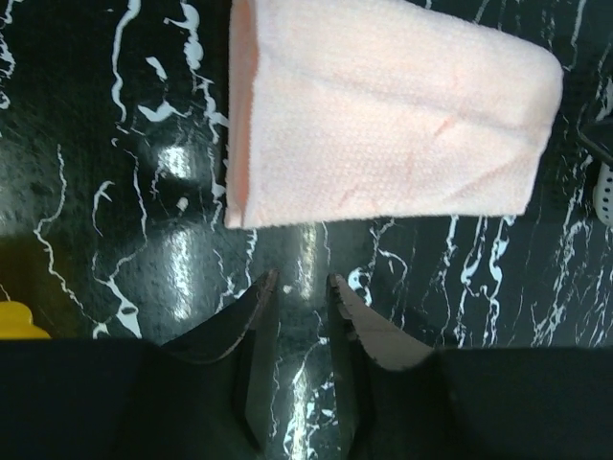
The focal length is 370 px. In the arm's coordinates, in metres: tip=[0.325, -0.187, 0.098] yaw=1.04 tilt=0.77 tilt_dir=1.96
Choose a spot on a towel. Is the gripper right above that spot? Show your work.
Towel: at (375, 107)
Where the gripper would land: (231, 231)
Offset right in the picture ≈ 0.084 m
Offset up in the picture ≈ 0.071 m
Picture right, in the arm's axes = (cos(yaw), sin(yaw)) = (cos(1.04), sin(1.04)) = (0.506, 0.862)
Picture up, in the arm's axes = (-sin(yaw), cos(yaw)) = (-0.862, 0.506)
Move = offset right × picture right + offset up × picture up = 0.084 × (0.506, 0.862) + 0.071 × (-0.862, 0.506) = (-0.019, 0.108) m
New position = tip + move = (0.325, -0.187) + (-0.019, 0.108) = (0.306, -0.079) m
Distance to move = √((-0.019)² + 0.108²) = 0.110 m
Lined up (within 0.02 m)? 0.110 ≥ 0.02, so no
